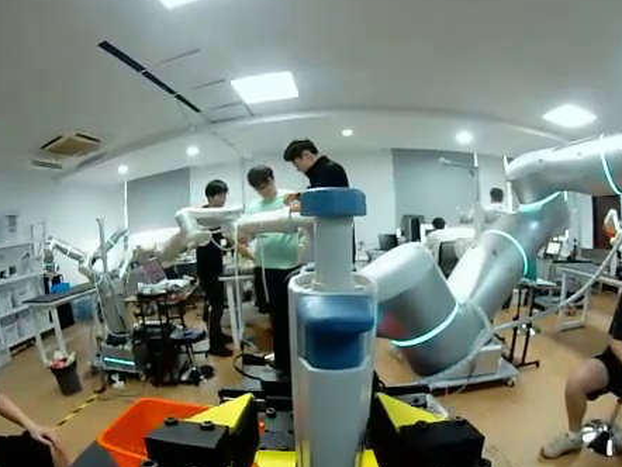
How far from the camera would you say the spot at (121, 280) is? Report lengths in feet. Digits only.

8.2

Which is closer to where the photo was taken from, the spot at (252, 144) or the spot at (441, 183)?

spot at (252, 144)

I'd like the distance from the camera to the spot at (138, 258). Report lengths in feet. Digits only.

5.2

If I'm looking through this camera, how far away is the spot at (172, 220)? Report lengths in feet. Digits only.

17.6

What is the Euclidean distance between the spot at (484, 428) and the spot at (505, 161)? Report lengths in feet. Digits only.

18.0

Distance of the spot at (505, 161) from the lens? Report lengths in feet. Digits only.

16.5

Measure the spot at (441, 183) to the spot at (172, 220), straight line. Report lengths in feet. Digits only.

16.8

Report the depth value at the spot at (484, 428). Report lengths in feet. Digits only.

4.0

